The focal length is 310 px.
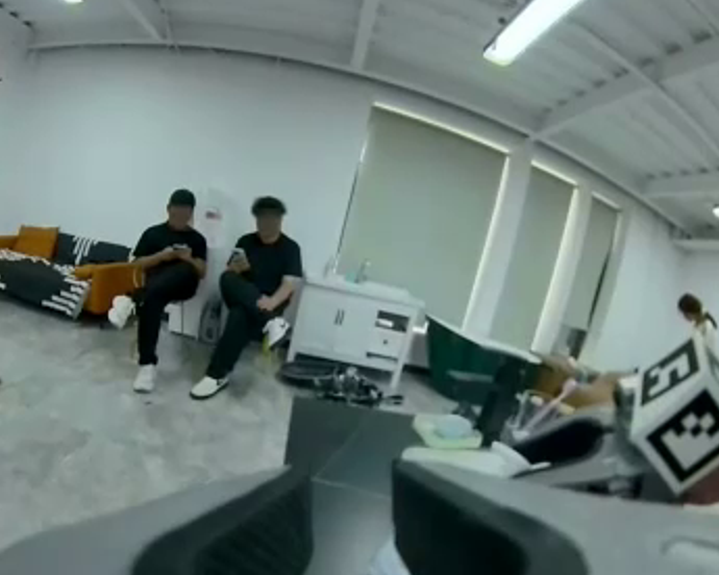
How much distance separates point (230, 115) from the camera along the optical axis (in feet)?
8.607

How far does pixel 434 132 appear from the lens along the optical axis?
2.981 meters

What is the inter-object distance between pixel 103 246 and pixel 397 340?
2.875 m

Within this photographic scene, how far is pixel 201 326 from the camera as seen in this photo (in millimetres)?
2476

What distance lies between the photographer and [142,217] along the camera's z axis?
261.2 cm

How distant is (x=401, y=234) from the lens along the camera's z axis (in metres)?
3.087

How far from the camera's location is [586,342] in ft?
11.830

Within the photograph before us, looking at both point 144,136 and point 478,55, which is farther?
point 144,136

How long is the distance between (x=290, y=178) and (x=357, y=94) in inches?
40.75

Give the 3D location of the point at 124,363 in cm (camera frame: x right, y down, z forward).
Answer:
(-156.1, 49.2, 174.3)

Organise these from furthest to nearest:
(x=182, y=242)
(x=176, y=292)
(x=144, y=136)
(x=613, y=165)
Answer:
1. (x=613, y=165)
2. (x=144, y=136)
3. (x=182, y=242)
4. (x=176, y=292)

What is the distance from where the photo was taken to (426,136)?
297.4 cm

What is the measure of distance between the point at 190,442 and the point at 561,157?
13.927 ft

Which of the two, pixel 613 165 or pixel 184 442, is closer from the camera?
pixel 184 442

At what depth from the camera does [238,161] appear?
2.705 m

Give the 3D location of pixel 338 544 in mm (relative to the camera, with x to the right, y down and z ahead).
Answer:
(-19, 266, 266)

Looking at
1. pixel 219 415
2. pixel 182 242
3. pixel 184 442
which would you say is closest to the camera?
pixel 184 442

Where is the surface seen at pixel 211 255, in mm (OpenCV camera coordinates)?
(-1215, -278, 2438)

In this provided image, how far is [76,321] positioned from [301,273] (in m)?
1.969

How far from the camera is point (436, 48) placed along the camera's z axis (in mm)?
2255

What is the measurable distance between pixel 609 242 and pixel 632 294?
2.492 feet

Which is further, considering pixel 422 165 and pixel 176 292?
pixel 422 165

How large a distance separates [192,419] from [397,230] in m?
2.405
